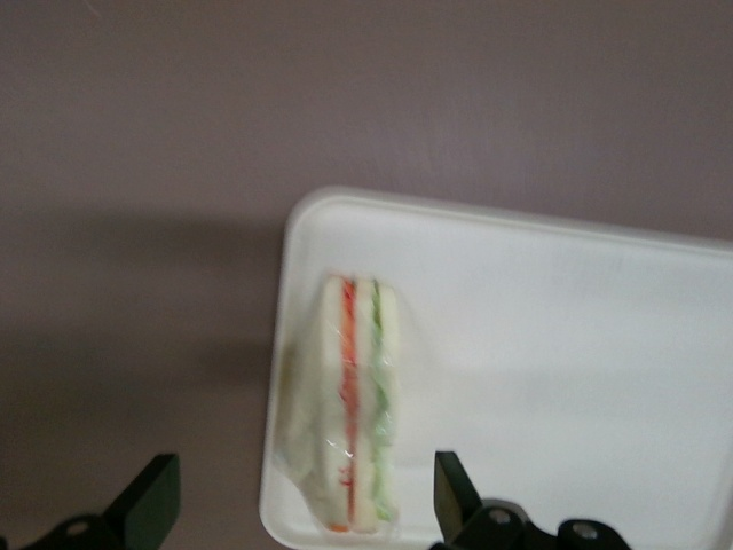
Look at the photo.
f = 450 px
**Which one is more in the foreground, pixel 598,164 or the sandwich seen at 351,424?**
the sandwich seen at 351,424

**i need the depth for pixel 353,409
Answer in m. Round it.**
0.24 metres

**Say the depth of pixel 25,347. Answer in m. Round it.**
0.28 metres

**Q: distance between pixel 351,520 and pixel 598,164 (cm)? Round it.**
26 centimetres

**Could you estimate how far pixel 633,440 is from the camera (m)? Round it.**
0.33 metres

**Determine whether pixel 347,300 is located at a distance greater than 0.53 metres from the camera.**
no

